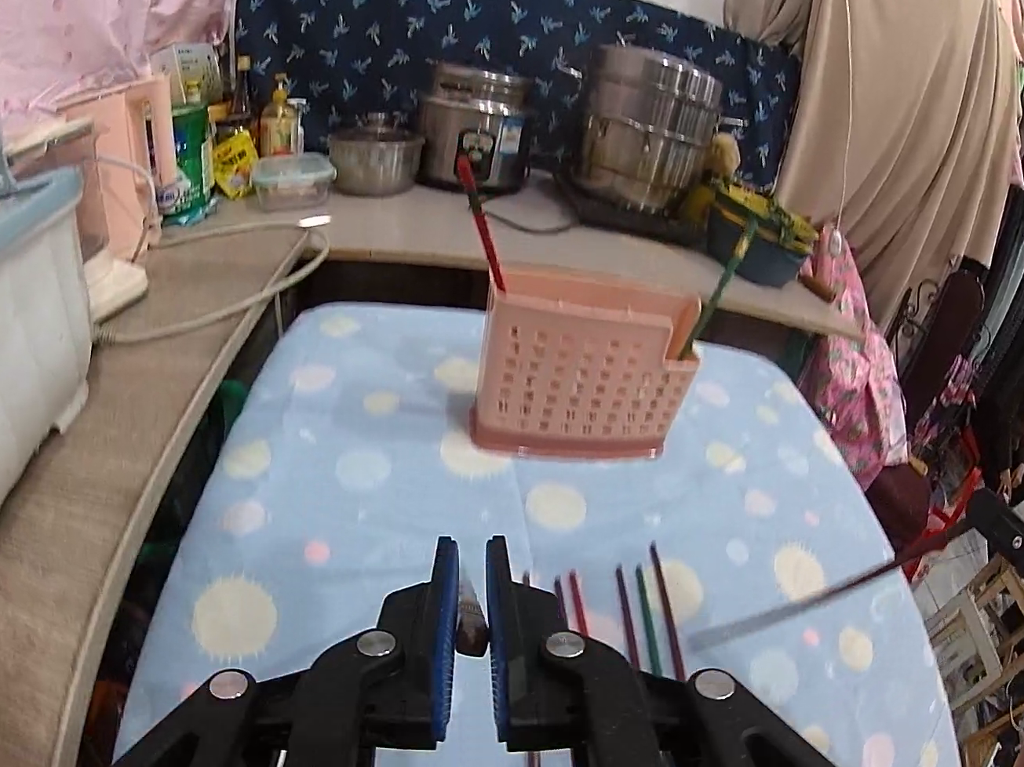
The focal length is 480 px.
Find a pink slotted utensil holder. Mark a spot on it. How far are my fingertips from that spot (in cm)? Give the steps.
Where the fingertips would meet: at (470, 549), depth ≈ 13.1 cm
Pink slotted utensil holder: at (577, 373), depth ≈ 36.5 cm
Forward = object depth - fingertip depth = 36.5 - 13.1 = 23.4 cm
Right of the fingertips ≈ 8.2 cm
Down from the fingertips ≈ -7.4 cm
Distance = √(forward² + right² + down²) = √(23.4² + 8.2² + (-7.4)²) = 25.9 cm
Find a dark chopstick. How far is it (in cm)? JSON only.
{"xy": [624, 600], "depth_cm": 31.8}
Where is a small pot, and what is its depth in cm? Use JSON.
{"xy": [376, 158], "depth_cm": 75.8}
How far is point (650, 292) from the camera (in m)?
0.384
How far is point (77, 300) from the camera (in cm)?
25.4
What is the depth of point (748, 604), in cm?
31.9
